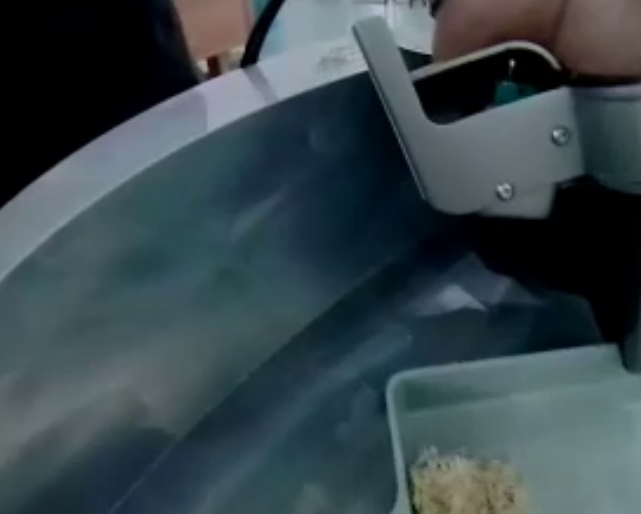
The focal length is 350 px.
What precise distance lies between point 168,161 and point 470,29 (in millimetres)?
93

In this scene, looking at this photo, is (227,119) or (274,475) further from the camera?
(274,475)

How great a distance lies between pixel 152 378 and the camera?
146mm

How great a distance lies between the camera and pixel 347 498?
0.442 feet

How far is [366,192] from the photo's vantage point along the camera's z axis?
176 mm

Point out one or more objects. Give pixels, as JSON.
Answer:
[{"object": "wooden brush", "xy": [460, 482]}]

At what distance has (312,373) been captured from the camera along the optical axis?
179mm

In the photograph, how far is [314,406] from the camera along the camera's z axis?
167 mm

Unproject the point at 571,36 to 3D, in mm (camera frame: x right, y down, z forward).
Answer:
(60, -66, 78)

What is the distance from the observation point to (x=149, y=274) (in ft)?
0.420

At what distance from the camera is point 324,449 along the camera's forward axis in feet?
0.499

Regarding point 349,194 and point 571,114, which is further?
point 349,194

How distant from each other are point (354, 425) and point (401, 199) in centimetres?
12.0

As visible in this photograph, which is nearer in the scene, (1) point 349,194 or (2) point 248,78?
(2) point 248,78

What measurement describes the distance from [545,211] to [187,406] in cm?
17.1

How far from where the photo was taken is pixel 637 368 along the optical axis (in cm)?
10.8

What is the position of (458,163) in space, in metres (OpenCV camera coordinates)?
(0.035, -0.027, 0.094)

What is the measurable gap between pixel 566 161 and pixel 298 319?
0.480ft
